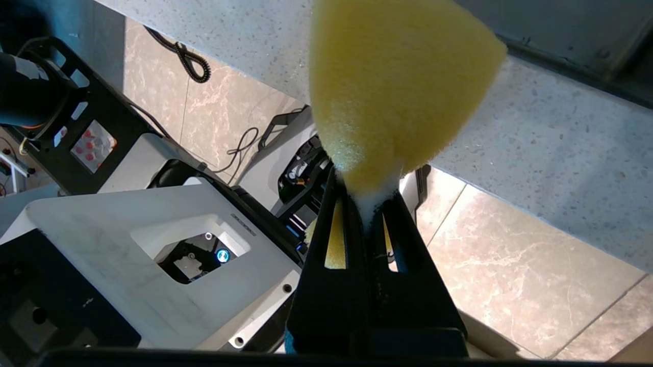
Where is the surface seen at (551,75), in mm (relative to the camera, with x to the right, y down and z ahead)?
(156, -75, 227)

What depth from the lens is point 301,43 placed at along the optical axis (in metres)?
0.292

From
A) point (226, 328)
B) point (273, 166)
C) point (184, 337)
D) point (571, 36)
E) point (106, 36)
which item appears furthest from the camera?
point (106, 36)

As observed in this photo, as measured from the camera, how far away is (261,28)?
303 millimetres

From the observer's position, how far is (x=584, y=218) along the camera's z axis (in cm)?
24.6

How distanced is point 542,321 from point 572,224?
114.9cm

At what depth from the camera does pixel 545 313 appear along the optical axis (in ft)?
3.704

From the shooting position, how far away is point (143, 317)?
0.190 metres

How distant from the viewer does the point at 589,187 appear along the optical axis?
23.9 centimetres

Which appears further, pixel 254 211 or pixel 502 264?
pixel 502 264

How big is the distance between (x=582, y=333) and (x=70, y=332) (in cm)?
143.1

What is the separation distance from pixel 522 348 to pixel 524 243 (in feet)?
1.416

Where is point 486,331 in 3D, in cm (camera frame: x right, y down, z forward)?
(60.3, 56.2, 123.5)

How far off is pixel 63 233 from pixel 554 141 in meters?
0.333

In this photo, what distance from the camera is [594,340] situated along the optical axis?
3.588 ft

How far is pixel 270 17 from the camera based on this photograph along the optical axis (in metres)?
0.296

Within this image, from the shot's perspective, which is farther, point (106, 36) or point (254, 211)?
point (106, 36)

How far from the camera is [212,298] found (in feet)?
0.814

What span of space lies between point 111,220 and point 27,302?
0.073 metres

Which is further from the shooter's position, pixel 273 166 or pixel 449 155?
pixel 273 166

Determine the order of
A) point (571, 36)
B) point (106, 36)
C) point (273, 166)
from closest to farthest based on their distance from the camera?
point (571, 36)
point (273, 166)
point (106, 36)

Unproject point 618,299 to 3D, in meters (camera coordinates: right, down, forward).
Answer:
(0.917, 0.369, 1.026)

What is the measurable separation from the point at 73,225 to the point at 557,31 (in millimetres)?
524
